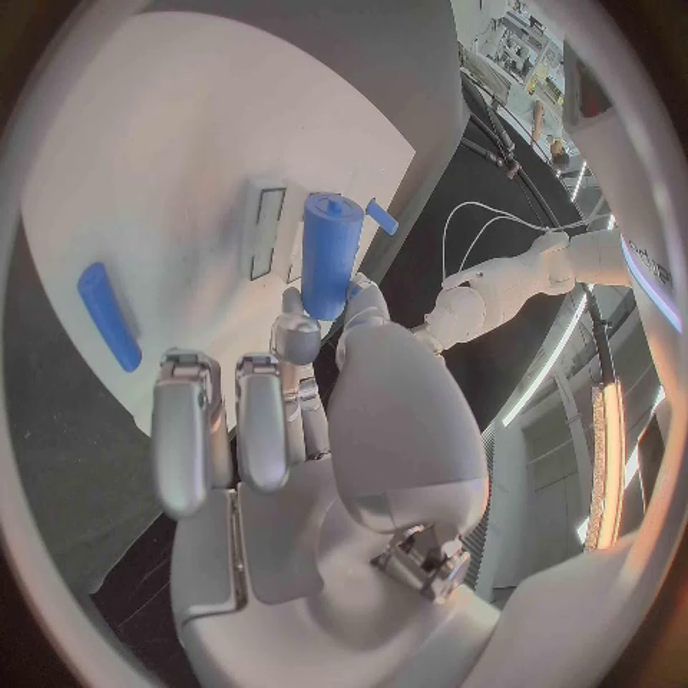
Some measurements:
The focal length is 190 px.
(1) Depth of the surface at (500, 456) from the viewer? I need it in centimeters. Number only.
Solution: 140.8
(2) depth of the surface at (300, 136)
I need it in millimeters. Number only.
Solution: 95
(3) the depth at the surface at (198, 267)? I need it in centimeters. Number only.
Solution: 9.6
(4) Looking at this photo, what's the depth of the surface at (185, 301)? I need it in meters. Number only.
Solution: 0.100
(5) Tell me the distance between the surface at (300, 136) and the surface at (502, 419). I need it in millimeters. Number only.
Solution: 2600
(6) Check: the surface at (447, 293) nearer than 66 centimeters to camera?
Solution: yes
